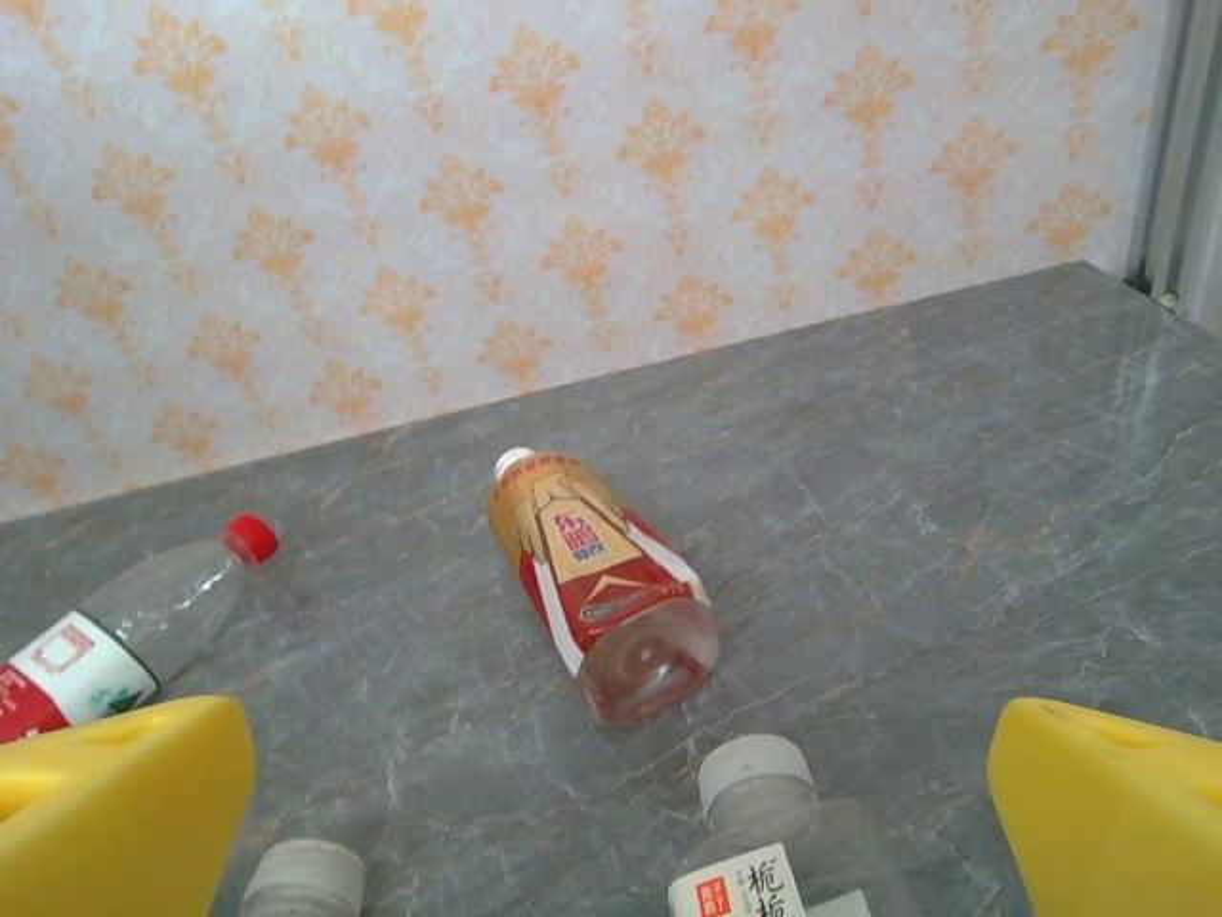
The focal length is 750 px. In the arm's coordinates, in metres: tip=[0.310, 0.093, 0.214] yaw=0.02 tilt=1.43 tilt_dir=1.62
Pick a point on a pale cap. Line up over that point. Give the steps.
Pale cap: pixel (757, 765)
Spot straight below the gripper: below the image
Error right in the image ≈ 0.007 m
Error up in the image ≈ 0.094 m
Image right, in the arm's axes = (cos(yaw), sin(yaw)) = (cos(0.02), sin(0.02)) = (1.000, 0.020)
Image up, in the arm's axes = (-sin(yaw), cos(yaw)) = (-0.020, 1.000)
Move = error right × image right + error up × image up = 0.007 × (1.000, 0.020) + 0.094 × (-0.020, 1.000) = (0.005, 0.094) m
New position = tip + move = (0.310, 0.093) + (0.005, 0.094) = (0.315, 0.187) m
Distance to move = √(0.005² + 0.094²) = 0.094 m
Lined up before the move (within 0.02 m)? 0.094 ≥ 0.02, so no
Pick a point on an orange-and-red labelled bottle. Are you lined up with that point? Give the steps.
Orange-and-red labelled bottle: pixel (590, 575)
Spot straight below the gripper: below the image
Error right in the image ≈ -0.048 m
Error up in the image ≈ 0.181 m
Image right, in the arm's axes = (cos(yaw), sin(yaw)) = (cos(0.02), sin(0.02)) = (1.000, 0.020)
Image up, in the arm's axes = (-sin(yaw), cos(yaw)) = (-0.020, 1.000)
Move = error right × image right + error up × image up = -0.048 × (1.000, 0.020) + 0.181 × (-0.020, 1.000) = (-0.052, 0.180) m
New position = tip + move = (0.310, 0.093) + (-0.052, 0.180) = (0.258, 0.273) m
Distance to move = √((-0.052)² + 0.180²) = 0.187 m
Lined up (within 0.02 m)? 0.187 ≥ 0.02, so no
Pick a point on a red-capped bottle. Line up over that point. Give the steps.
Red-capped bottle: pixel (105, 652)
Spot straight below the gripper: below the image
Error right in the image ≈ -0.309 m
Error up in the image ≈ 0.200 m
Image right, in the arm's axes = (cos(yaw), sin(yaw)) = (cos(0.02), sin(0.02)) = (1.000, 0.020)
Image up, in the arm's axes = (-sin(yaw), cos(yaw)) = (-0.020, 1.000)
Move = error right × image right + error up × image up = -0.309 × (1.000, 0.020) + 0.200 × (-0.020, 1.000) = (-0.313, 0.194) m
New position = tip + move = (0.310, 0.093) + (-0.313, 0.194) = (-0.003, 0.287) m
Distance to move = √((-0.313)² + 0.194²) = 0.368 m
Lined up before the move (within 0.02 m)? 0.368 ≥ 0.02, so no
